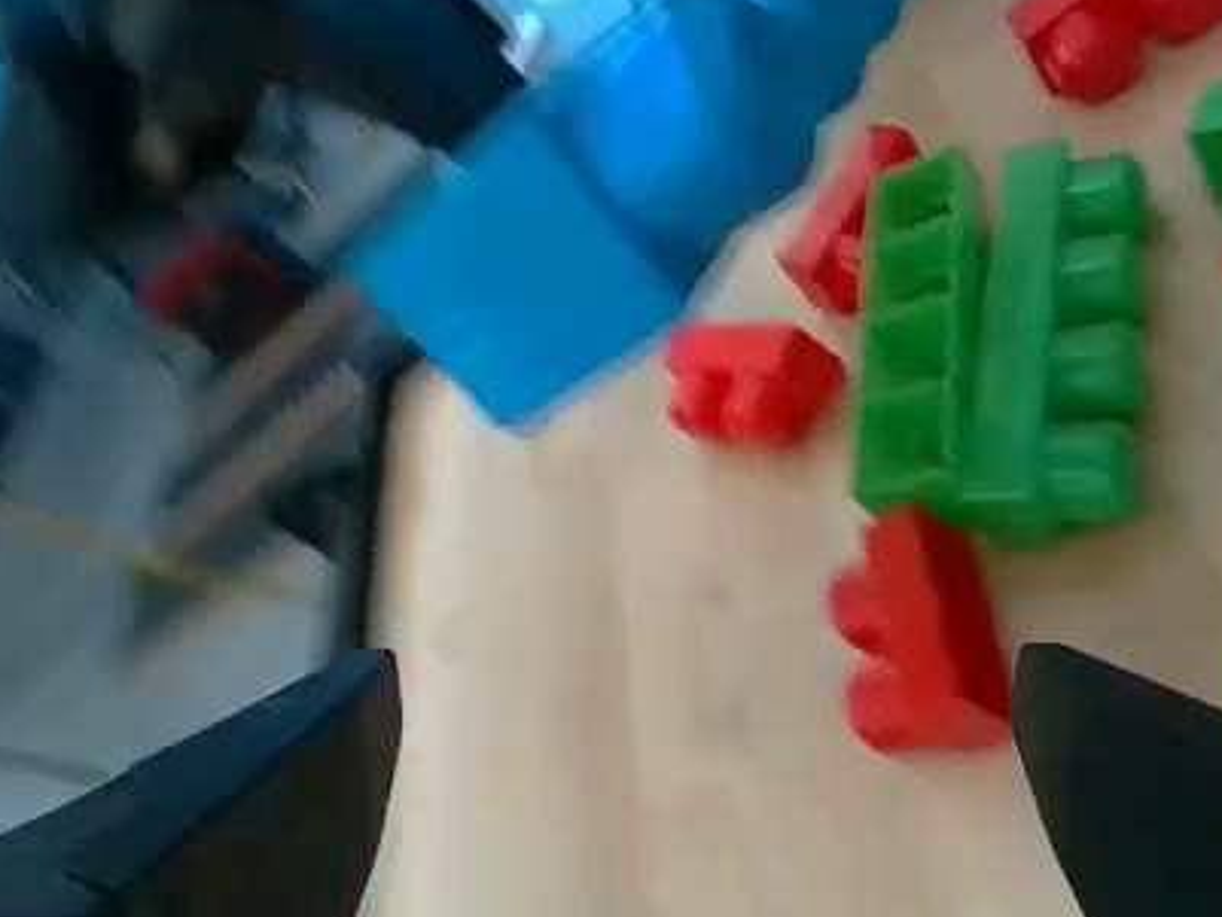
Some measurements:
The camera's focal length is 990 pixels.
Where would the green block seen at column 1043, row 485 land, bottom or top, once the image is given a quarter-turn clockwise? Bottom.
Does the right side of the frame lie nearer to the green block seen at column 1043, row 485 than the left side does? Yes.
